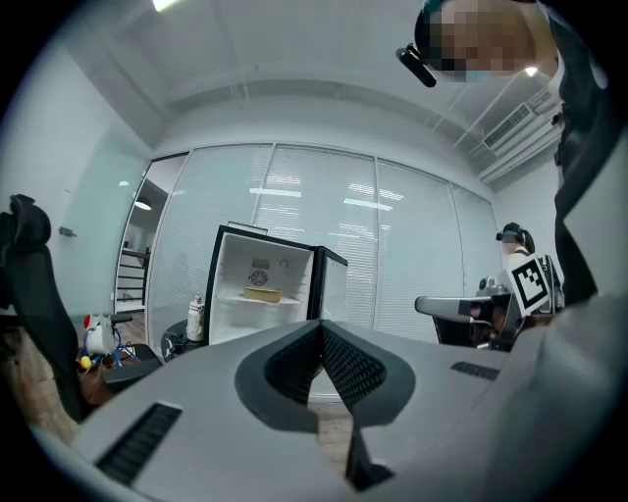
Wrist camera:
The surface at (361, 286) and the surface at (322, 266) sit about 63.1 cm from each other.
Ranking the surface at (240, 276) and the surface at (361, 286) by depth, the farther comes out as the surface at (361, 286).
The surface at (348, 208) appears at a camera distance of 124.7 cm.
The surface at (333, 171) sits 132.4 cm from the camera.
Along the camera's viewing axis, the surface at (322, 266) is 62.9 cm out.
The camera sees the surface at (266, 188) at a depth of 124.8 cm.
